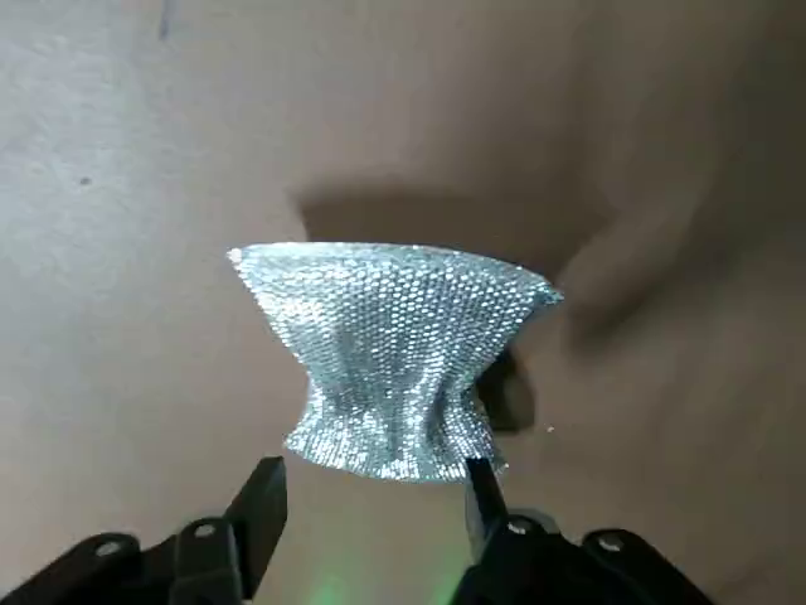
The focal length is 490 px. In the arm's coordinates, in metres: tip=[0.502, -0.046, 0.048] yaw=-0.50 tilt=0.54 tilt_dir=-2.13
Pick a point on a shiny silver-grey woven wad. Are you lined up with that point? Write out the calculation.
Shiny silver-grey woven wad: at (396, 359)
Going straight down, the gripper lands at: (381, 436)
Offset right in the image ~ 0.005 m
Offset up in the image ~ 0.035 m
Image right, in the arm's axes = (cos(yaw), sin(yaw)) = (cos(-0.50), sin(-0.50)) = (0.878, -0.479)
Image up, in the arm's axes = (-sin(yaw), cos(yaw)) = (0.479, 0.878)
Move = offset right * image right + offset up * image up = 0.005 * (0.878, -0.479) + 0.035 * (0.479, 0.878) = (0.021, 0.028) m
Target = tip + move = (0.502, -0.046) + (0.021, 0.028) = (0.523, -0.018) m
Distance to move = sqrt(0.021**2 + 0.028**2) = 0.035 m
Lined up (within 0.02 m)? 0.035 >= 0.02, so no
